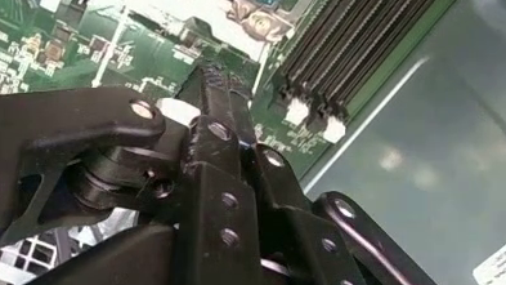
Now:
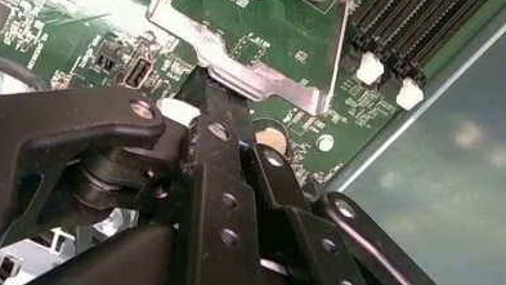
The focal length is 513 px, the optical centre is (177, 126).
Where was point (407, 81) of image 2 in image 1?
[332, 119]
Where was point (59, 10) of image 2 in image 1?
[39, 75]
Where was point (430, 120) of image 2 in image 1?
[359, 148]
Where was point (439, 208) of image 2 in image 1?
hidden
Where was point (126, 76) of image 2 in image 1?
hidden
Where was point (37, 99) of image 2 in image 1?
on the gripper
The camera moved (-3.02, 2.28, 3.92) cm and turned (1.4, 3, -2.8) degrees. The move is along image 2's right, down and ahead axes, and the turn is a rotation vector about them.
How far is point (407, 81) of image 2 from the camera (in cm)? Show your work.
Same point in image 1: (332, 119)
Lens distortion: small
With the camera's turn undone = (332, 119) rotated by (-1.4, -3, 2.8) degrees = (303, 138)
Disparity in x = 303 − 407 = -104 px
Pixels from centre = 303 − 177 = 126 px
Depth = (focal length × move right − pixels from centre × move ahead) ÷ disparity = (513 × (-3.02) − 126 × 3.92) ÷ (-104) = (-1549.26 − 493.92) ÷ (-104) = -2043.18 ÷ (-104) = 19.6 cm
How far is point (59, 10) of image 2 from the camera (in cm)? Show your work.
Same point in image 1: (39, 75)
Lens distortion: small
With the camera's turn undone = (39, 75) rotated by (-1.4, -3, 2.8) degrees = (13, 80)
Disparity in y = 80 − 10 = 70 px
Pixels from centre = 80 − 126 = -46 px
Depth = (focal length × move down − pixels from centre × move ahead) ÷ disparity = (513 × 2.28 − (-46) × 3.92) ÷ 70 = (1169.64 − (-180.32)) ÷ 70 = 1349.96 ÷ 70 = 19.3 cm
